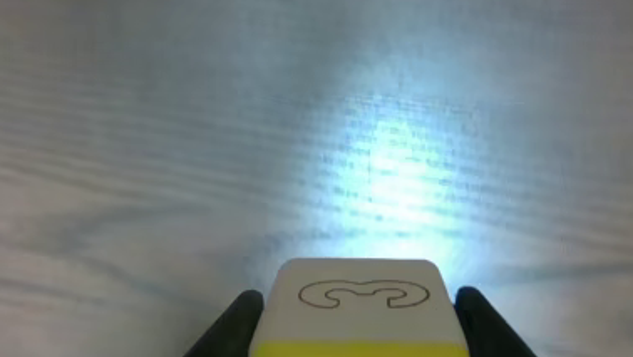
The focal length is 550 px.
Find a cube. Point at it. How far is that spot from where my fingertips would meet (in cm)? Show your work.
Where the fingertips would meet: pixel (343, 323), depth ~ 9.5 cm
Cube: pixel (357, 356), depth ~ 7.4 cm
Forward = object depth - fingertip depth = 7.4 - 9.5 = -2.1 cm
Right of the fingertips ~ 0.2 cm
Down from the fingertips ~ -0.3 cm
Distance = sqrt(forward**2 + right**2 + down**2) = sqrt((-2.1)**2 + 0.2**2 + (-0.3)**2) = 2.1 cm
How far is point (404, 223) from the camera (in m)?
0.25
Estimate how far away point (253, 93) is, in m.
0.22
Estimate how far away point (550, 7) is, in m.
0.19
